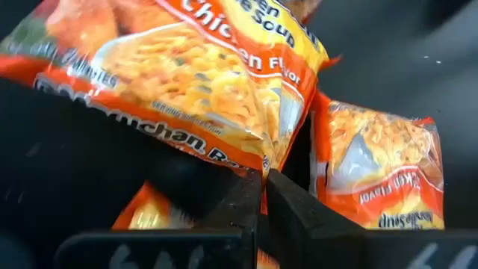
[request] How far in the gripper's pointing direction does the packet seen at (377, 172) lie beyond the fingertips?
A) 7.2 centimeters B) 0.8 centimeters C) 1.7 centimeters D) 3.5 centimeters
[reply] D
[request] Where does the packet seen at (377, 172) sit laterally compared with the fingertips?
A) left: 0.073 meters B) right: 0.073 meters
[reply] B
